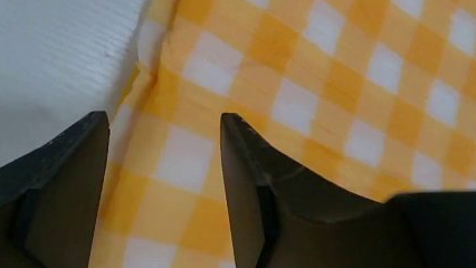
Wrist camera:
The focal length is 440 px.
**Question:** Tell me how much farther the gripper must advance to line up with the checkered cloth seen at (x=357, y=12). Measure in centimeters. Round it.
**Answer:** 10

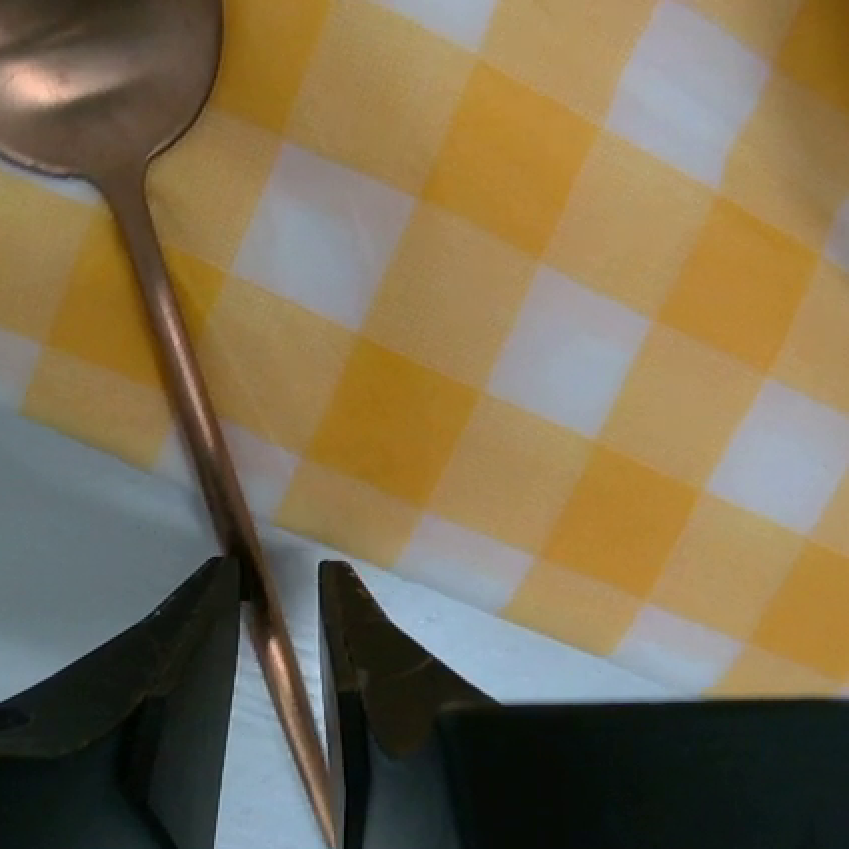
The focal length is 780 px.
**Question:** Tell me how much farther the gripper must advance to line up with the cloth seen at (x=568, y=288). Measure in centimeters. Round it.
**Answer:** 4

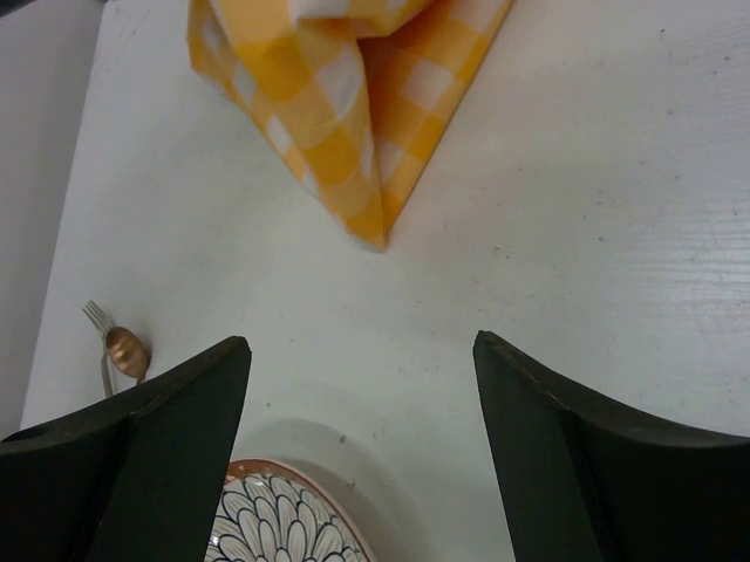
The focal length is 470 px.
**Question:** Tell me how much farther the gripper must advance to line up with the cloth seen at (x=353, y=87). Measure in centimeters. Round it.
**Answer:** 13

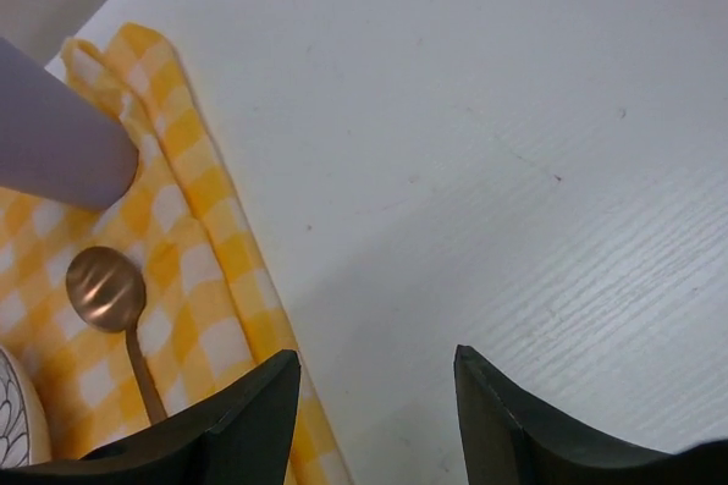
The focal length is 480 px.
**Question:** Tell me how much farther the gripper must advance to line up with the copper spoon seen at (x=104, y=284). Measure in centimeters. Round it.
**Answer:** 10

